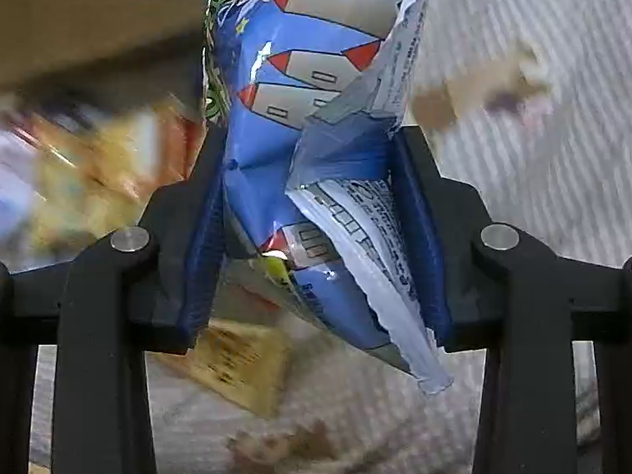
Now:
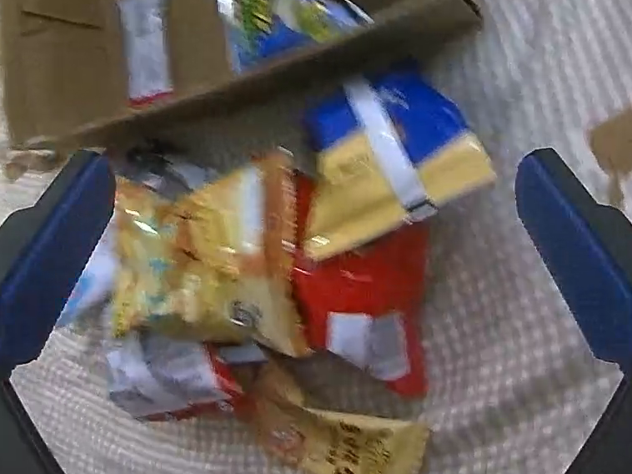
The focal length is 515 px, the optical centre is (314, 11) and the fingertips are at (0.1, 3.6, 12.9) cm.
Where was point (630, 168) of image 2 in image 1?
[443, 123]
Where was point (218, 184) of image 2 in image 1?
[122, 125]
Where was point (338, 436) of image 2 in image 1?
[217, 342]
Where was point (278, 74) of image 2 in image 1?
[178, 34]
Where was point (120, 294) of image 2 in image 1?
[39, 217]
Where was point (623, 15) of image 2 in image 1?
[453, 7]
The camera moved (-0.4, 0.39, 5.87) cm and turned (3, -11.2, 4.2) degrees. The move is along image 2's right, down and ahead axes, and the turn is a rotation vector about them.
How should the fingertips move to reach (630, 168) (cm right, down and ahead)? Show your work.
Match in image 1: (443, 123)
Lens distortion: too large to triangulate
Depth by eye ≈ 16.5 cm
Right of the camera ≈ 12.2 cm
Down from the camera ≈ 6.0 cm
From the fingertips = (right, down, depth) − fingertips = (12.2, 6.0, 16.5) − (0.1, 3.6, 12.9) = (12.1, 2.4, 3.6) cm
Is that point where the fingertips would close? no
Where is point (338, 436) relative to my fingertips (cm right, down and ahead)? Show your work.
Match in image 1: (217, 342)
Lens distortion: too large to triangulate
Depth by eye ≈ 16.9 cm
Right of the camera ≈ 1.1 cm
Down from the camera ≈ 18.6 cm
From the fingertips = (right, down, depth) − fingertips = (1.1, 18.6, 16.9) − (0.1, 3.6, 12.9) = (1.0, 15.0, 4.0) cm
Is that point where the fingertips would close? no
